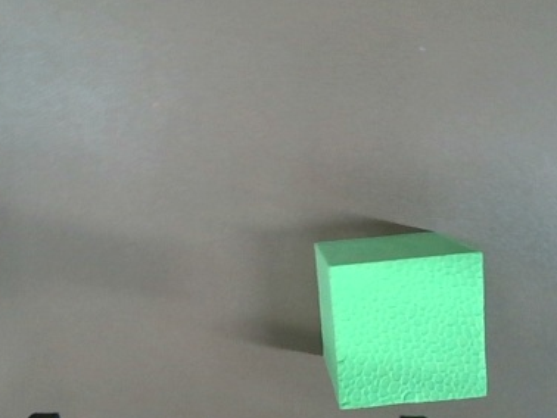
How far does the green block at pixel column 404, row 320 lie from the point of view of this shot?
Around 8.9 inches.
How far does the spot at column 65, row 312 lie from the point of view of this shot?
Around 11.2 inches.
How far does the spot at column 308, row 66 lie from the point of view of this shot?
Around 10.8 inches.
